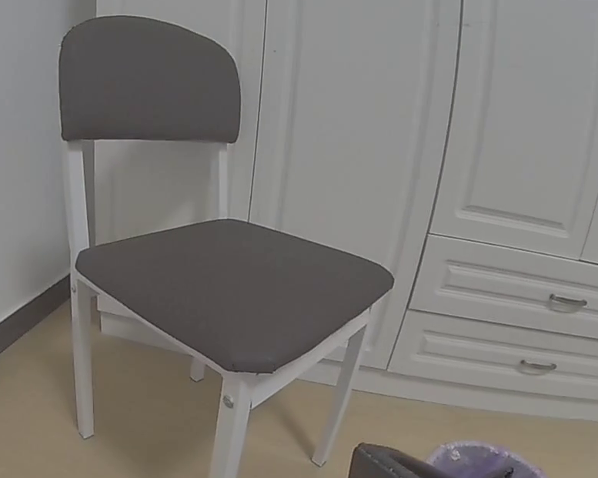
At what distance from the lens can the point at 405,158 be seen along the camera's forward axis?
867mm

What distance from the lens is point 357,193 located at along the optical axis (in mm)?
895

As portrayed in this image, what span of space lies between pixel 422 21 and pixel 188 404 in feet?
3.194

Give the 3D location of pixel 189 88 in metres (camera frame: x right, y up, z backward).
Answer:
(-0.182, 0.270, -0.670)

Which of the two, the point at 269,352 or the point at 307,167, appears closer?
the point at 269,352

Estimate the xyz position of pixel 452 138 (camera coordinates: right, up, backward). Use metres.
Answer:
(0.330, 0.208, -0.853)

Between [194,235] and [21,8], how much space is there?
76.8 cm

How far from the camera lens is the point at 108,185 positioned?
895mm

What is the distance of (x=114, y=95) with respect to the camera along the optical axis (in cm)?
54.3

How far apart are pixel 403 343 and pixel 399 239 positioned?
26.7 centimetres

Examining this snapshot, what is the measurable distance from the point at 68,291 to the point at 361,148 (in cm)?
100.8

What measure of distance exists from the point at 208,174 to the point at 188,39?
1.018 ft

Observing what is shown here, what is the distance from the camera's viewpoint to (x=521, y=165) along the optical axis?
86.4cm

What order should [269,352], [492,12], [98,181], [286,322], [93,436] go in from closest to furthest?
[269,352] → [286,322] → [93,436] → [492,12] → [98,181]

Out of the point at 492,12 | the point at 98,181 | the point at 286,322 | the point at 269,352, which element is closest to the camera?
the point at 269,352

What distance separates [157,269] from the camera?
1.671 feet

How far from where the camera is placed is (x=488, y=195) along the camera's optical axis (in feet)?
2.899

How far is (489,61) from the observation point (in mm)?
803

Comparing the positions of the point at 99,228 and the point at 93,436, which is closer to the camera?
the point at 93,436

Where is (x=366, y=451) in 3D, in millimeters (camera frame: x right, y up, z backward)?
(19, -52, -95)

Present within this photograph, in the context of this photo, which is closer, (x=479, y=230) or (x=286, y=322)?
(x=286, y=322)

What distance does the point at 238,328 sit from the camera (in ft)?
1.326

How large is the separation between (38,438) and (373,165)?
91.5 centimetres
